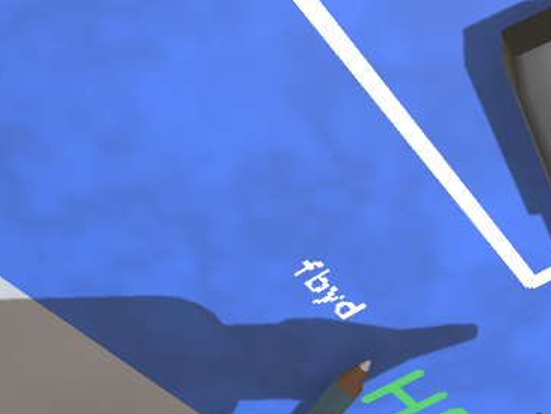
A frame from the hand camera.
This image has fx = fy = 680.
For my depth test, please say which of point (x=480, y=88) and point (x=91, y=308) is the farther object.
point (x=91, y=308)
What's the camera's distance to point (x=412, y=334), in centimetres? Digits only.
14.8
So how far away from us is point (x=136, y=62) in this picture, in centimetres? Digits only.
11.7
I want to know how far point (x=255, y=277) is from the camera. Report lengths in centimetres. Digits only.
14.2
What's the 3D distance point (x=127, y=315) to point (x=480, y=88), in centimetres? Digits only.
8.8
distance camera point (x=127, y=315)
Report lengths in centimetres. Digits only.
15.1
